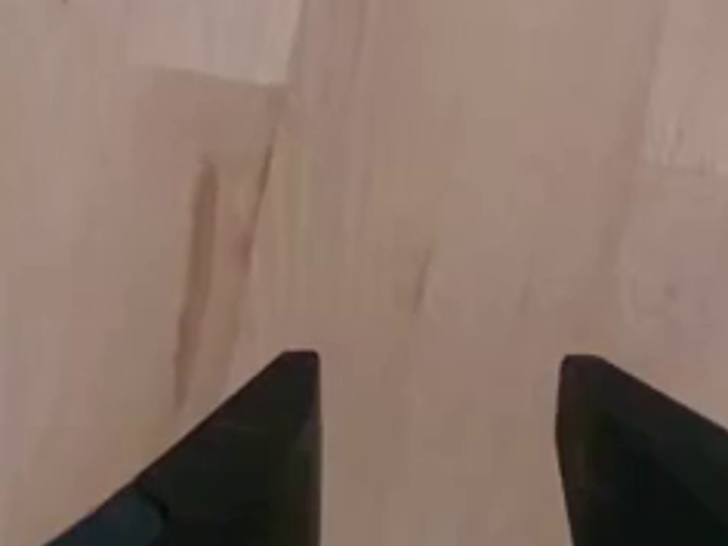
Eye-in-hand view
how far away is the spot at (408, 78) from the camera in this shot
About 266 mm from the camera.
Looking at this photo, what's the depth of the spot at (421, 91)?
The depth is 265 mm.
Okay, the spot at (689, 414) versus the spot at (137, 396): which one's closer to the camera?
The spot at (689, 414) is the nearer one.
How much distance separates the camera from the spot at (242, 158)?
Roughly 270 mm from the viewpoint.
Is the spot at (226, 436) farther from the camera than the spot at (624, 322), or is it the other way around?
The spot at (624, 322), I'd say.
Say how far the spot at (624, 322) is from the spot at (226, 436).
Roughly 187 mm.
